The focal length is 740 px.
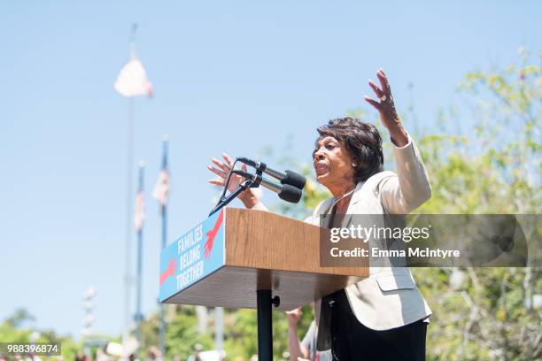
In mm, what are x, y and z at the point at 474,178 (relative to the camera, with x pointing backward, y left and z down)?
(-17500, -4782, -52)

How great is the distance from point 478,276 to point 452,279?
4.54 feet

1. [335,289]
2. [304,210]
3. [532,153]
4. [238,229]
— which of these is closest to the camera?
[238,229]

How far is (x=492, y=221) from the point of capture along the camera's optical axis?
7.65 metres

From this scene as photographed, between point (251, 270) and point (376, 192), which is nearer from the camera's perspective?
point (251, 270)

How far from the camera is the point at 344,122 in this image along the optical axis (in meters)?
3.78

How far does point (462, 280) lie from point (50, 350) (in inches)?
530

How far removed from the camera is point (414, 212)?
18.6 m

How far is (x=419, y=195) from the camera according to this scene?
3.20 meters

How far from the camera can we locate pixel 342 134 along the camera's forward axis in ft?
12.2

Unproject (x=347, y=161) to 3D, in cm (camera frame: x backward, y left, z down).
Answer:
(-371, -38, -9)

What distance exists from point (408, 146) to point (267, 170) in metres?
0.67

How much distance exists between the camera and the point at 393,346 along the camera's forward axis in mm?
3215

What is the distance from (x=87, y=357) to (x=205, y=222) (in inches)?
275

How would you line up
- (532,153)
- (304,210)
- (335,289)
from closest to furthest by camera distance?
(335,289) < (532,153) < (304,210)

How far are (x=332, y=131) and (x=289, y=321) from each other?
1.89 meters

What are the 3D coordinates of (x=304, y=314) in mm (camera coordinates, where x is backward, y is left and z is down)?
(-22031, -984, 3974)

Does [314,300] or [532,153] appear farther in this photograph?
[532,153]

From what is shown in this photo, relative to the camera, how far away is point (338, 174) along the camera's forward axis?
146 inches

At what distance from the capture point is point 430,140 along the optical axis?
18.1 metres

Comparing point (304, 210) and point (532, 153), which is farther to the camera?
point (304, 210)

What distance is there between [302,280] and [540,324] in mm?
12963

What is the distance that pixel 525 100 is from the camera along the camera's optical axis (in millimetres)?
16328
